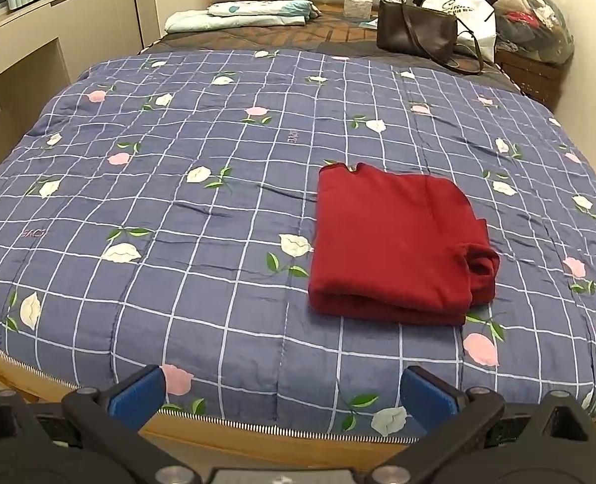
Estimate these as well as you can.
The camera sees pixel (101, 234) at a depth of 51.9 cm.
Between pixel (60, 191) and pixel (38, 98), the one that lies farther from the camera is pixel (38, 98).
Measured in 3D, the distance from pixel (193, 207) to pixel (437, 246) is 36.8 cm.
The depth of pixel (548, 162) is 71.8 cm.
